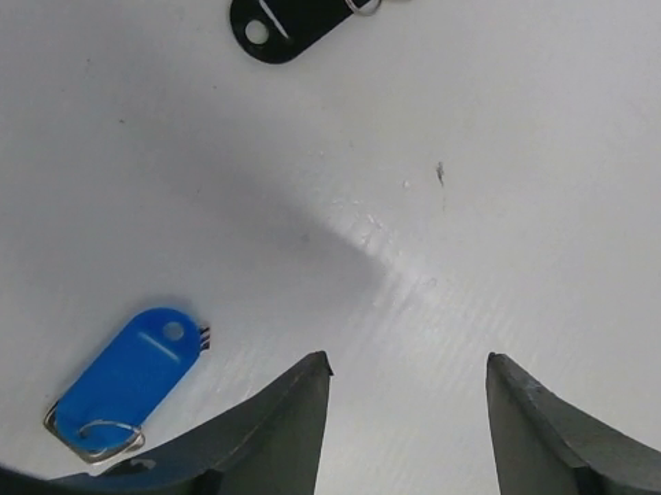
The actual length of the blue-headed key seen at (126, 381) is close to 5.2 cm.
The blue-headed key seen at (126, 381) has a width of 2.2 cm.
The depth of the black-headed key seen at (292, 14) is 14.6 cm.
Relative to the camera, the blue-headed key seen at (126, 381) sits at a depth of 15.5 cm.
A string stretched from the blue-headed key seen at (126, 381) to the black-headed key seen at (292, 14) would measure 11.4 cm.
